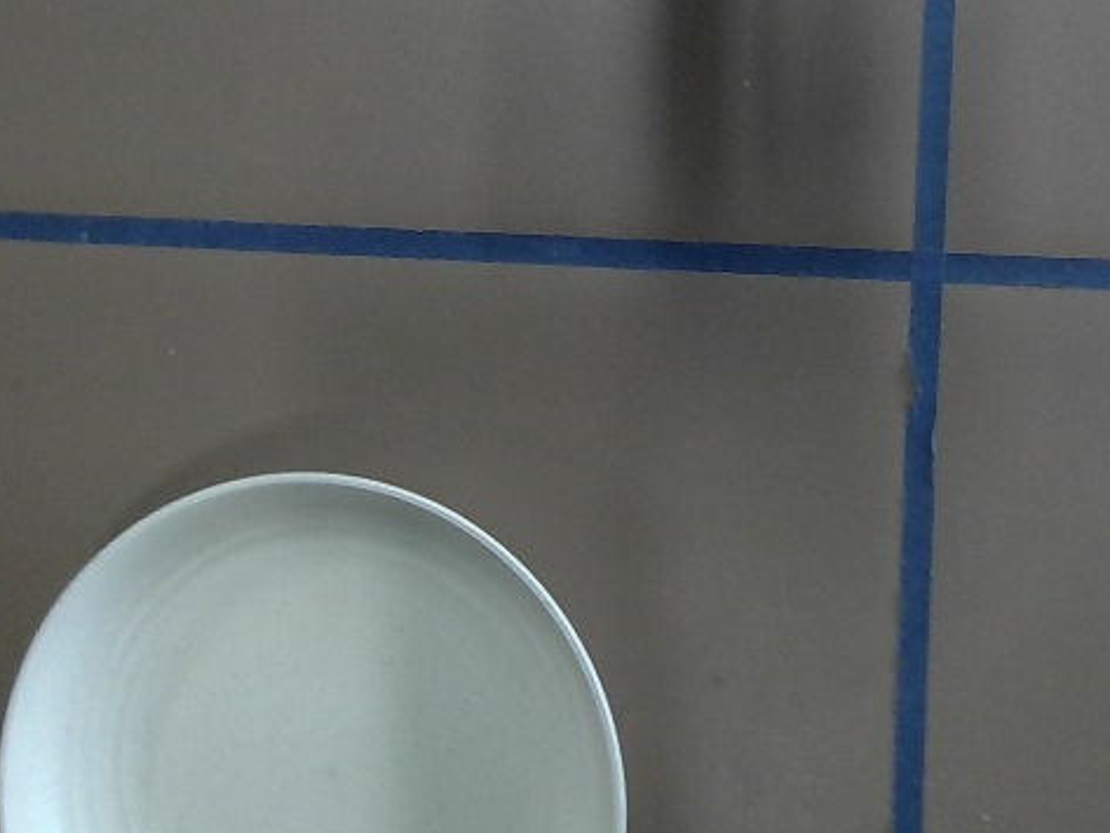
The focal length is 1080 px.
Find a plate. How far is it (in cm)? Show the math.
Location: (308, 672)
Edge pixels: (22, 666), (592, 666)
Size in pixels = 592 - 22 = 570 px
Actual size: about 18.5 cm
Depth = focal length * actual size / size in pixels = 1080 * 18.5 / 570 = 35.1 cm
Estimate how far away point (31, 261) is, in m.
0.379
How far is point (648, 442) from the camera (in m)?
0.363
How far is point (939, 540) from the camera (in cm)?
35.5
